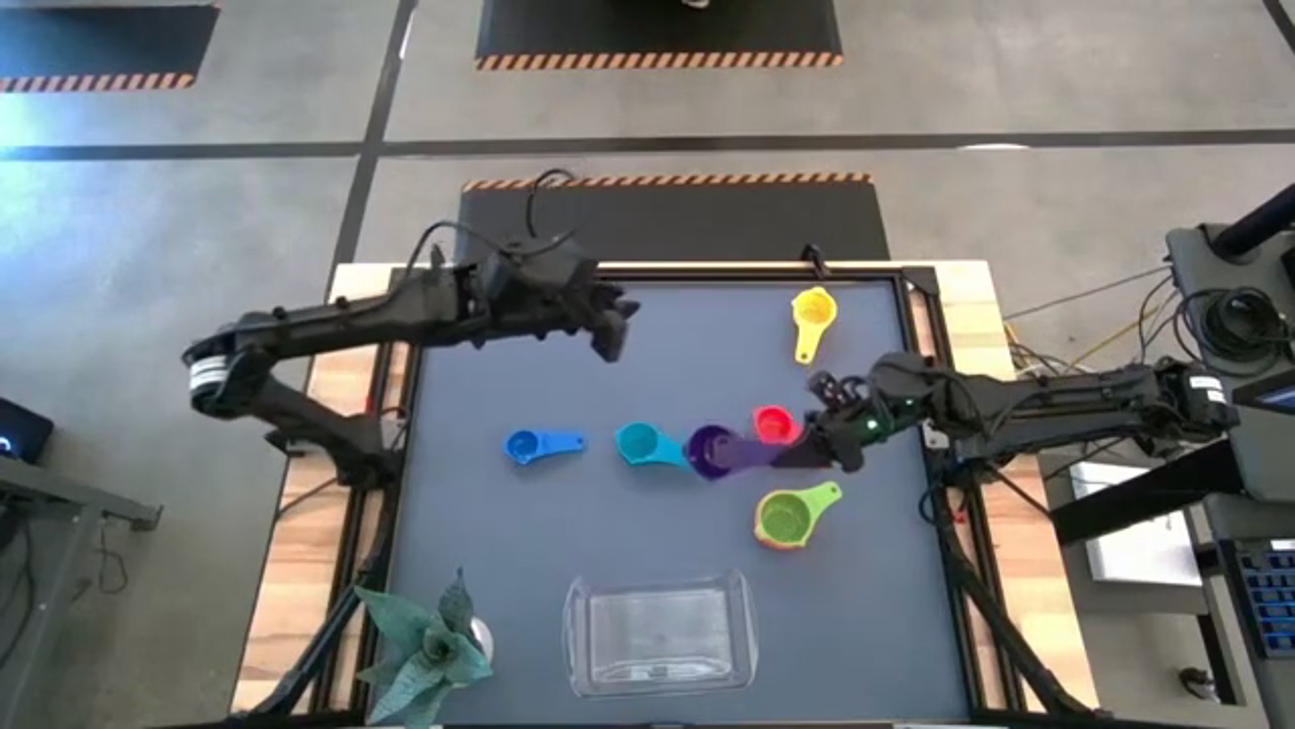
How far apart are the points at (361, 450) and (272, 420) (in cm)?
14.3
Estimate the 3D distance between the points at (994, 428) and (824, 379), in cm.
21.4
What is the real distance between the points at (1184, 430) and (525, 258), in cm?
75.1
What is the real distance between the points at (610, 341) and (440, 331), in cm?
18.5
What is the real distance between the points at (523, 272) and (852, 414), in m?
0.445
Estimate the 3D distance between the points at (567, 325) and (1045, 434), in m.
0.637
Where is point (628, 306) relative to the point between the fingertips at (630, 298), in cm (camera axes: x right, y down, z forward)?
-0.2, 1.3, -3.0
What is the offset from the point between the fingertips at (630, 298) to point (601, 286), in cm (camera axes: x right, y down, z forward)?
-3.6, -1.4, -1.6
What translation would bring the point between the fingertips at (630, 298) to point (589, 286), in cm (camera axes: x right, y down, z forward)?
-5.1, -1.3, -2.6
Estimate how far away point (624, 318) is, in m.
0.734
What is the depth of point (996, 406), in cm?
76.9
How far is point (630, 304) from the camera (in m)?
0.822
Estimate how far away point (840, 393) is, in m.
0.810
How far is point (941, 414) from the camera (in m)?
0.775
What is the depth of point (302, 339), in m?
0.653
